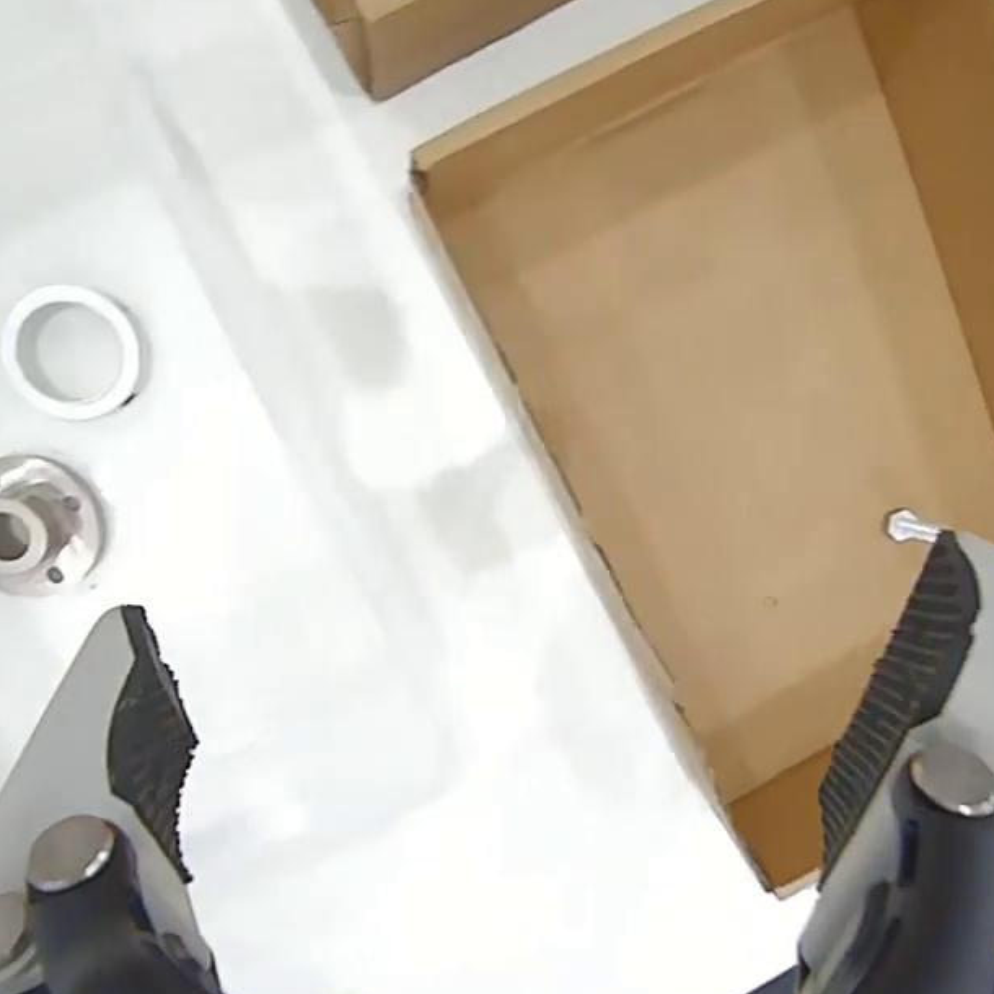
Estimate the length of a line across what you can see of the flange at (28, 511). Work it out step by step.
Real size ≈ 5.5 cm
Endpoints: (28, 455), (28, 595)
Apparent size = 595 - 455 = 140 px
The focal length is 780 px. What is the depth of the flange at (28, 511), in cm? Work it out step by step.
Depth = focal length × real size / apparent size = 780 × 5.5 / 140 = 30.6 cm
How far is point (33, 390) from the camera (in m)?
0.287
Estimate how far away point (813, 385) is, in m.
0.346
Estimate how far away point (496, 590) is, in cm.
35.0
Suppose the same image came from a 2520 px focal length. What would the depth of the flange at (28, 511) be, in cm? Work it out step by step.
Depth = focal length × real size / apparent size = 2520 × 5.5 / 140 = 99.0 cm
